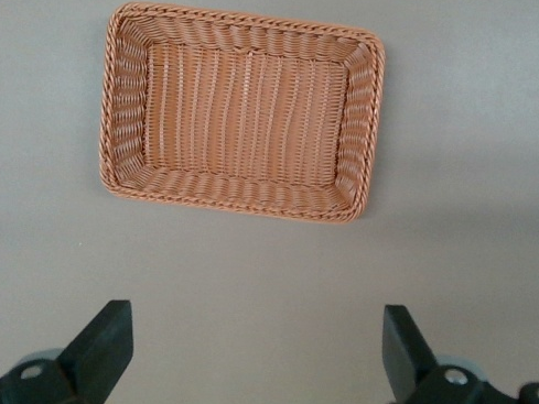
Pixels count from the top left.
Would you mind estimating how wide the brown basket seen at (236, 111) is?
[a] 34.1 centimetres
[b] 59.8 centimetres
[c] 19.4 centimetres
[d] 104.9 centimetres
a

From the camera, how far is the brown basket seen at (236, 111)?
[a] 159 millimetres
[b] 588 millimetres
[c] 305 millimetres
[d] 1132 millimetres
b

